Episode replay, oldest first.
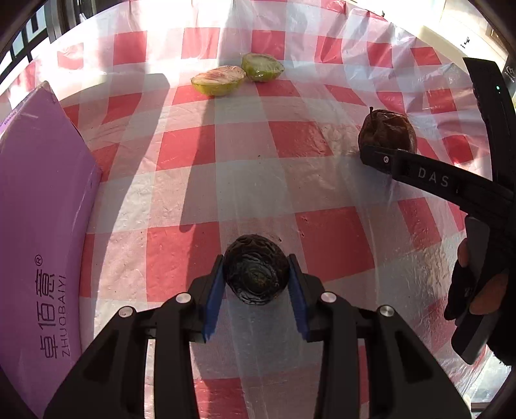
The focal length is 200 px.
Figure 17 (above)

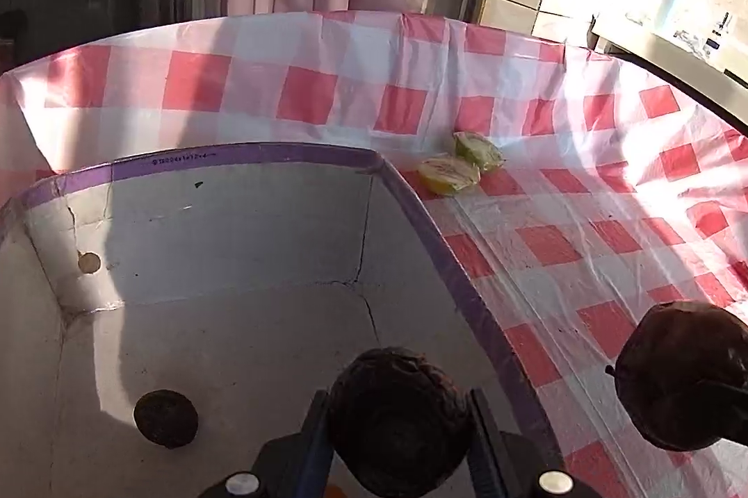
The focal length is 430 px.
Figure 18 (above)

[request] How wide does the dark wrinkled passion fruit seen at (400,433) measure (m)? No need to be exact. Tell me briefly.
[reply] 0.04 metres or so.
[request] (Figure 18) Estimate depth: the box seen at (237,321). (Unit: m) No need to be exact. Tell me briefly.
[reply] I'd estimate 0.29 metres.
